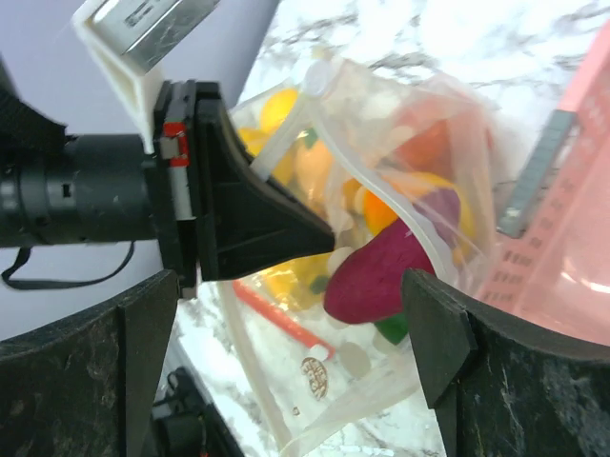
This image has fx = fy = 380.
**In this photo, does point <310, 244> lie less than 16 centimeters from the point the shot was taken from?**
no

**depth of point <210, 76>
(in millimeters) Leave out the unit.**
575

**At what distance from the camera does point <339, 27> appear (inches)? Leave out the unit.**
18.1

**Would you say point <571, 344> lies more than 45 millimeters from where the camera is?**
yes

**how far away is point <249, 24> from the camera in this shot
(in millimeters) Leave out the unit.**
570

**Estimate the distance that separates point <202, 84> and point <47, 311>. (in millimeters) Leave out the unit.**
605

